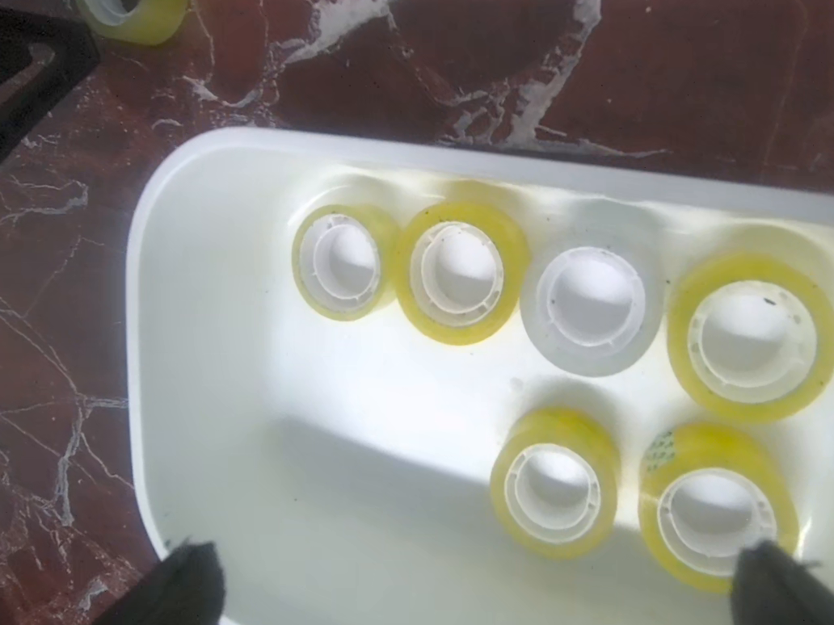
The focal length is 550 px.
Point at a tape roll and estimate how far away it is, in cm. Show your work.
Pixel: (715, 502)
Endpoints: (645, 542), (775, 466)
Size in the image = √((775 − 645)² + (542 − 466)²) = 151 px
Real size ≈ 4.9 cm
Distance = focal length × real size / size in the image = 550 × 4.9 / 151 = 17.8 cm
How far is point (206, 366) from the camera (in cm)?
20.5
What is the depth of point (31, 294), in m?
0.296
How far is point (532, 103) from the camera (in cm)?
19.6
